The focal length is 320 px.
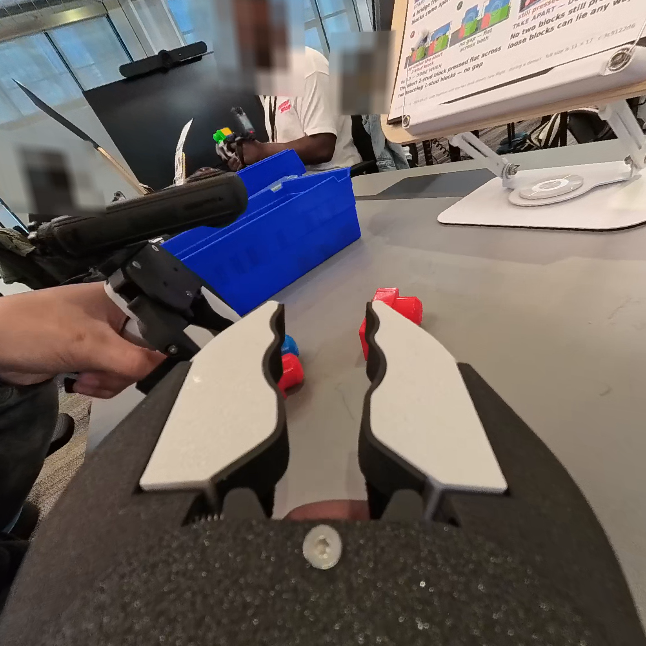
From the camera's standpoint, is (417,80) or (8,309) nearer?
(8,309)

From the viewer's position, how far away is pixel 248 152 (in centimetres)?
130.1

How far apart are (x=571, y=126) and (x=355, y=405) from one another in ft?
7.22

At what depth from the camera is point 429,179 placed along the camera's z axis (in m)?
0.63

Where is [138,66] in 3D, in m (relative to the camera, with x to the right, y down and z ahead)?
(-1.746, -2.423, 3.064)

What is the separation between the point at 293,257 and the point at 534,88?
30.0 cm

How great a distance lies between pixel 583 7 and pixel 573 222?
0.532 feet

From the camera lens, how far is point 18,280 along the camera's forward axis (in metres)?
2.07

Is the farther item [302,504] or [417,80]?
[417,80]

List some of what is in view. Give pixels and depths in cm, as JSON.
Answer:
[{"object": "grey table", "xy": [521, 318], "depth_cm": 23.7}]

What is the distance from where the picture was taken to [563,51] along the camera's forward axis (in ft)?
0.79

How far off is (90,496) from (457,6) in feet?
1.52

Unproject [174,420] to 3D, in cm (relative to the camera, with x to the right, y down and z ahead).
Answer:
(-3.5, 2.3, 7.5)

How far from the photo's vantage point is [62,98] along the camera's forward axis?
3817mm

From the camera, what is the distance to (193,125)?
3504mm

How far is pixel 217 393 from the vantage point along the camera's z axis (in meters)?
0.08

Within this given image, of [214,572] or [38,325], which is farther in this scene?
[38,325]

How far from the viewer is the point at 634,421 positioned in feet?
0.50
